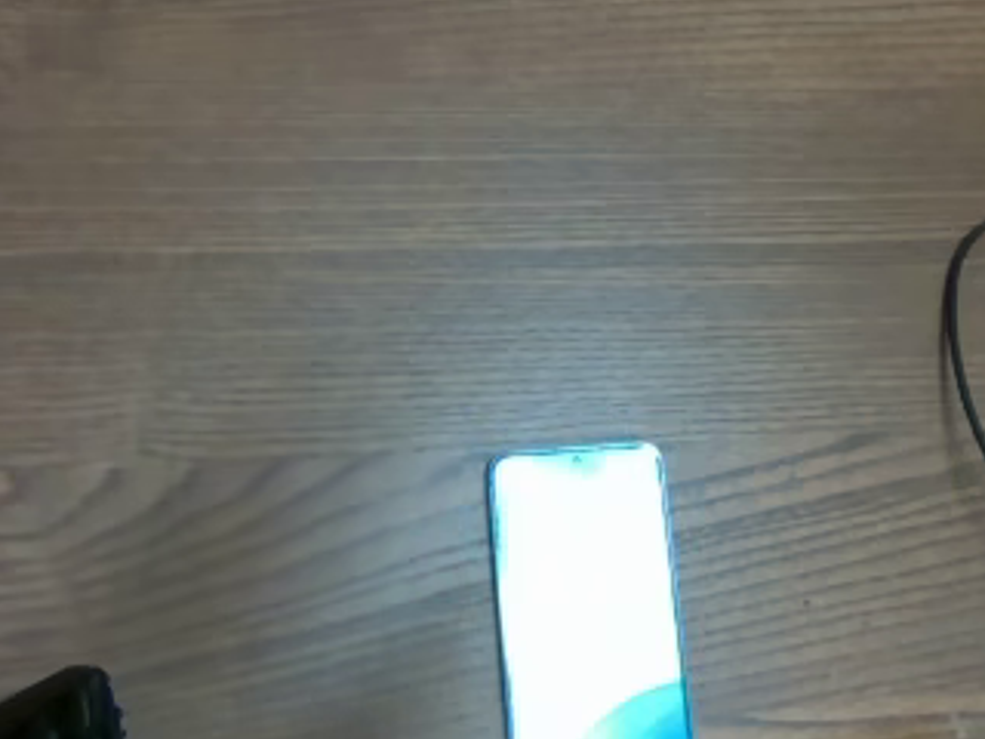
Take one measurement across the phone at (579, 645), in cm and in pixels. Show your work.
Real size ~ 7.3 cm
Edges: (502, 653), (677, 636)
Size in the image = sqrt((677 - 502)**2 + (653 - 636)**2) = 176 px
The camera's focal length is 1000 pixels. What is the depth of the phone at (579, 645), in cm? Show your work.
Depth = focal length * real size / size in the image = 1000 * 7.3 / 176 = 41.5 cm
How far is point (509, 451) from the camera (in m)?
0.431
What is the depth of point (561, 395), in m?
0.442
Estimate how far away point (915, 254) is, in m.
0.501
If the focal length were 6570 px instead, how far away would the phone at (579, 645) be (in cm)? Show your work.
Depth = focal length * real size / size in the image = 6570 * 7.3 / 176 = 272.5 cm
